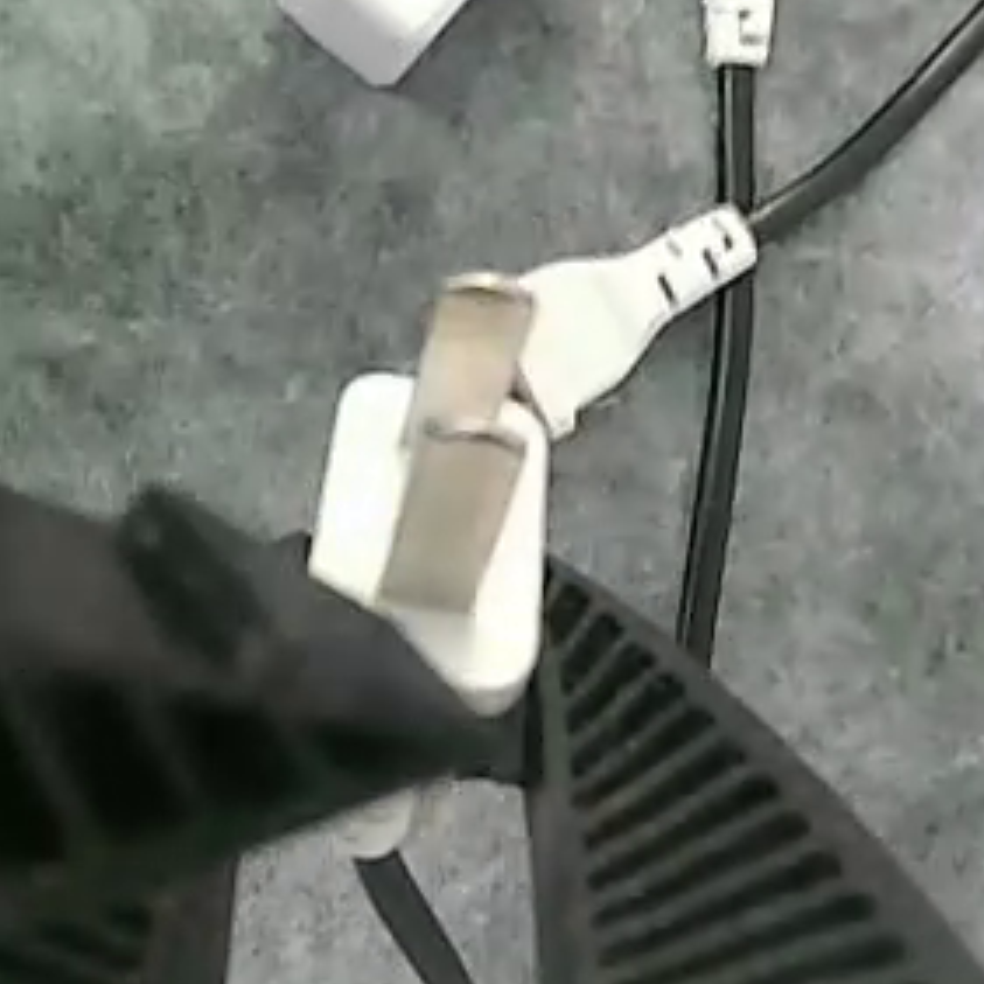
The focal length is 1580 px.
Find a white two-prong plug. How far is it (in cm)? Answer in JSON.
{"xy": [432, 488], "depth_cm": 10.2}
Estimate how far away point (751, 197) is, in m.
0.229
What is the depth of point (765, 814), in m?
0.096
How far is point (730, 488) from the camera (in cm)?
22.8
